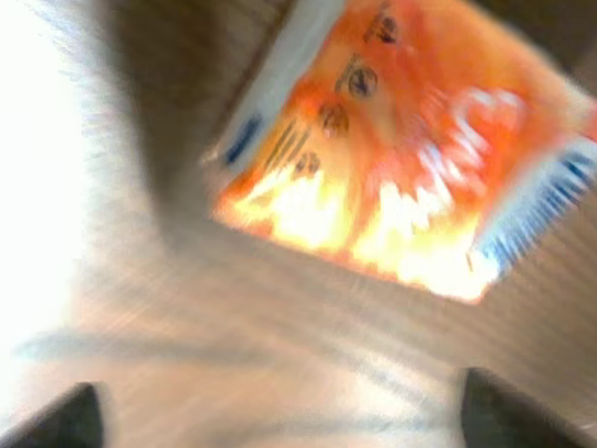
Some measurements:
> Which of pixel (85,236) and the orange box at (411,156) is at the front, depth-wise?
orange box at (411,156)
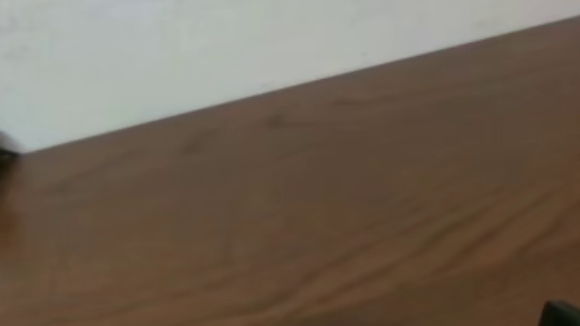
> Which of pixel (374,179) and pixel (390,61) is at the front, depth-wise?
pixel (374,179)
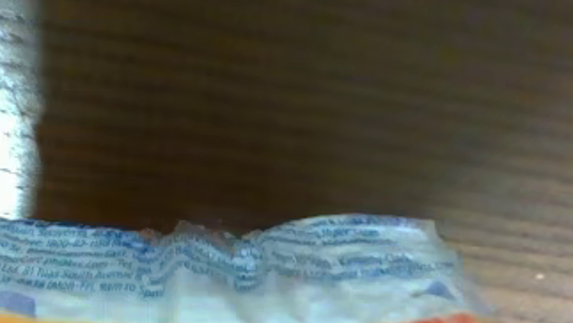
> Which of pixel (86,68) and pixel (407,226) is at the front, depth-wise?
pixel (86,68)
